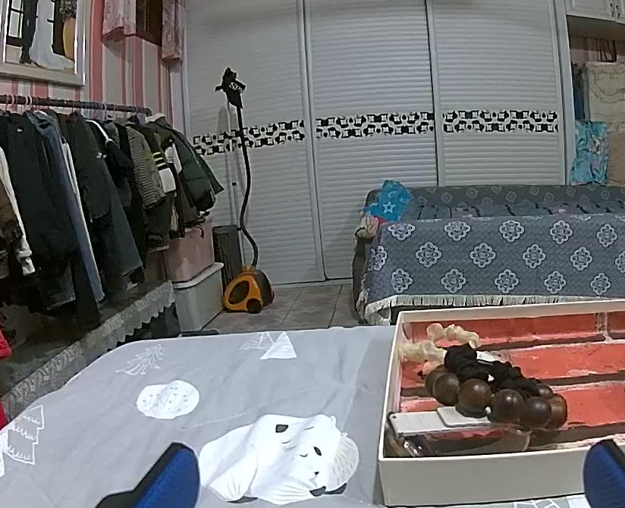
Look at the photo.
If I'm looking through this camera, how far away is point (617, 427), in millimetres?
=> 249
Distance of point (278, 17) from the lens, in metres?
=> 3.312
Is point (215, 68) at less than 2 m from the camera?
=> No.
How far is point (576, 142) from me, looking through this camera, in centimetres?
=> 313.1
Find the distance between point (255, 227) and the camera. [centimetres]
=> 363.8
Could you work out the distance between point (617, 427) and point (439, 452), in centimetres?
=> 13.7
